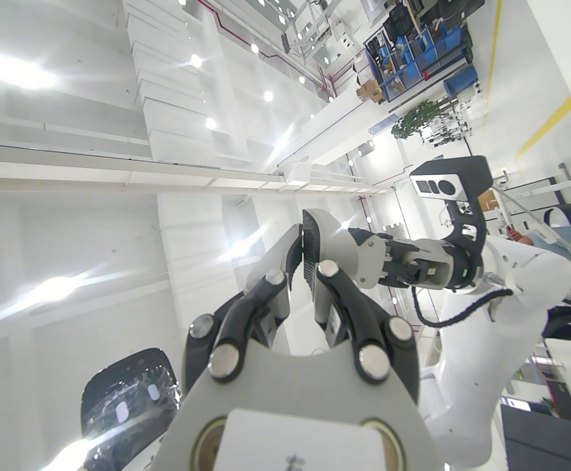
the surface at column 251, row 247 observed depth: 561 centimetres.
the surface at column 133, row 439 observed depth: 36 centimetres.
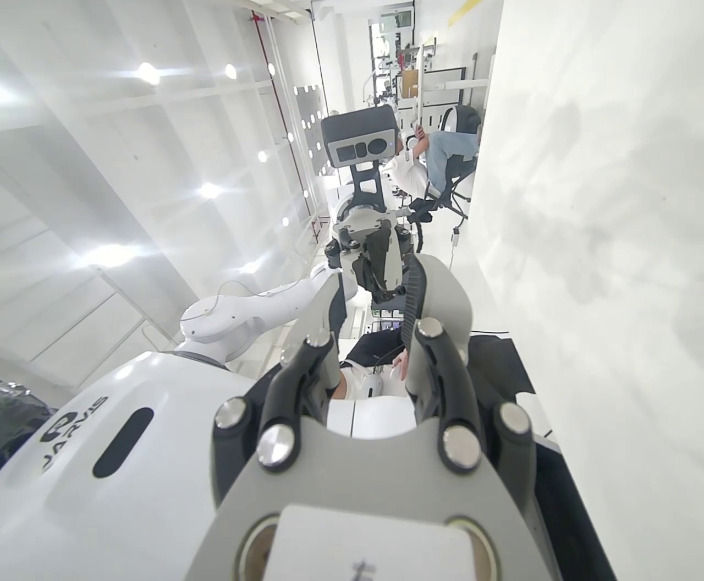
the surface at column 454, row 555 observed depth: 4 centimetres.
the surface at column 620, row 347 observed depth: 17 centimetres.
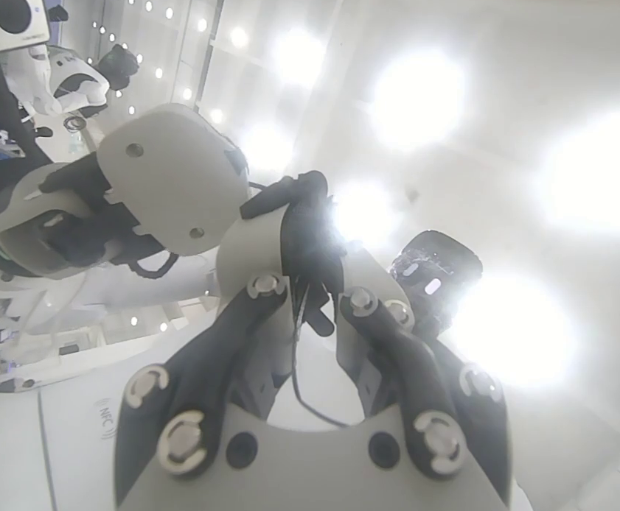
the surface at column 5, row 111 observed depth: 17 centimetres.
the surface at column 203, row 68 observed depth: 564 centimetres.
